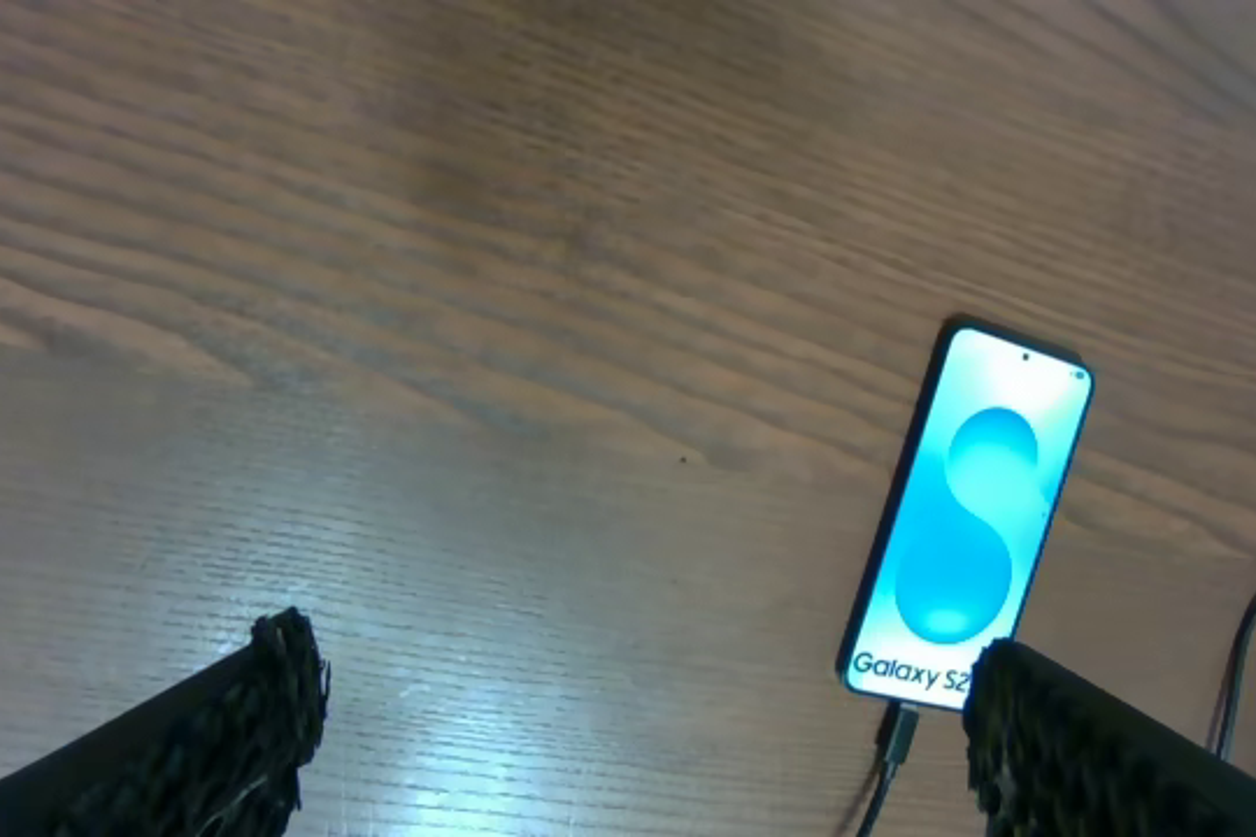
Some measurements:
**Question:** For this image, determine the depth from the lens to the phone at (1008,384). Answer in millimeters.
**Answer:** 310 mm

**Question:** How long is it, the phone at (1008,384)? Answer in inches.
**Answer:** 6.3 in

